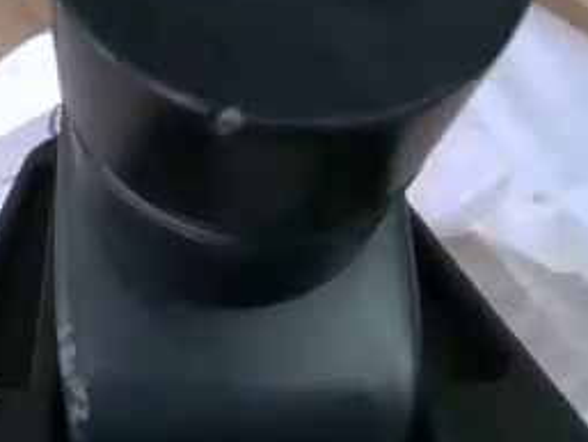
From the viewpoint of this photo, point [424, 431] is 87mm away.
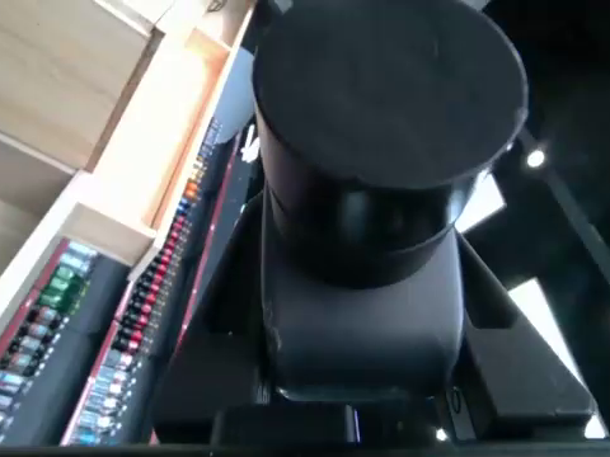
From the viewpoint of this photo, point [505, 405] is 70mm away.
